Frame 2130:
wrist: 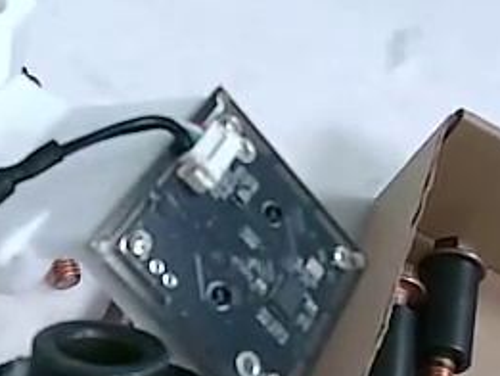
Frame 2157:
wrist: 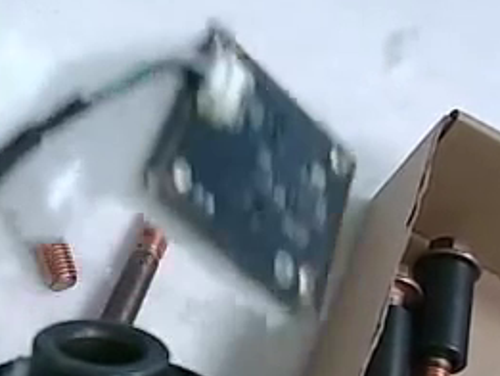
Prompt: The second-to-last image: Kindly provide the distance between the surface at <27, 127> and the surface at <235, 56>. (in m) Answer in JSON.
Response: {"result_m": 0.188}

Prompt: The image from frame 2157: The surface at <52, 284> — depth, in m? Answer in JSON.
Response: {"result_m": 0.244}

